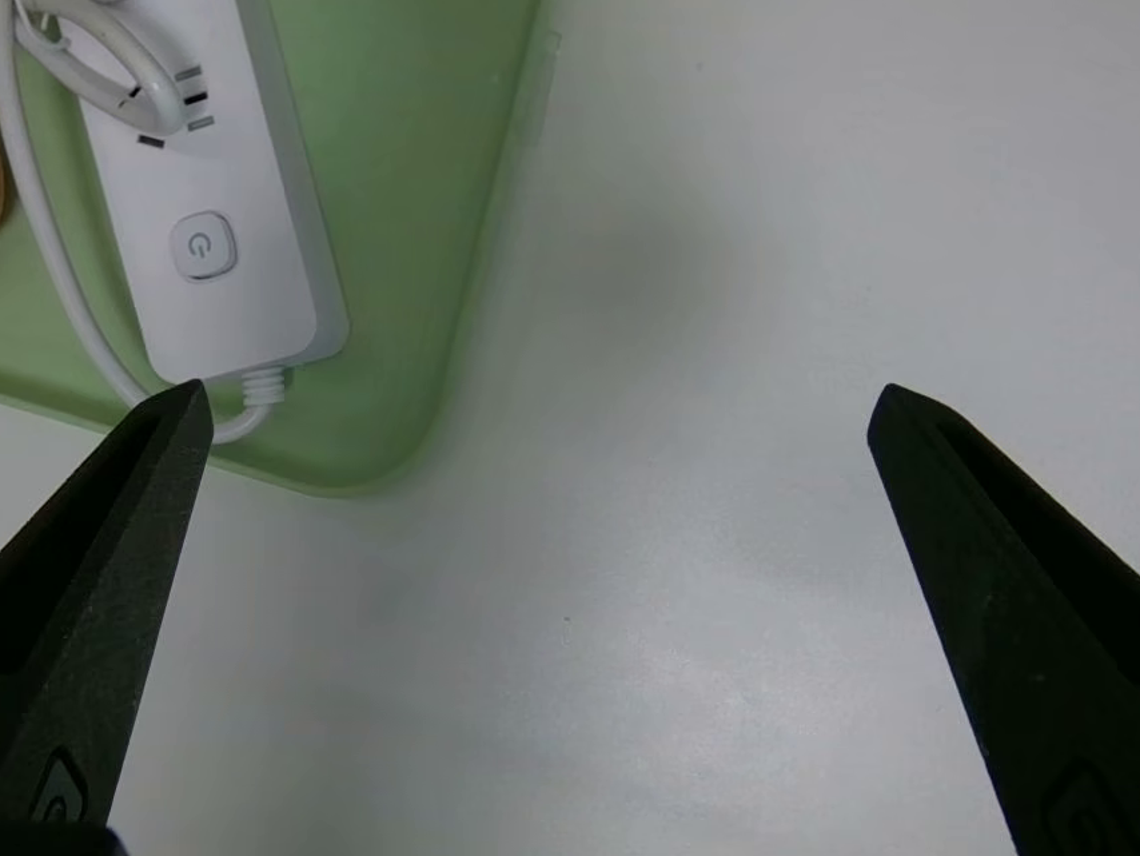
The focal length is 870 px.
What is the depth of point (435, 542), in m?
0.257
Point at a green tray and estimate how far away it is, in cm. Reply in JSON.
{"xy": [405, 36], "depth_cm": 24.0}
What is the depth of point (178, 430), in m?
0.109
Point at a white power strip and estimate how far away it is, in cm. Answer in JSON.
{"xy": [208, 187], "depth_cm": 22.2}
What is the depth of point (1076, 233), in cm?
22.0
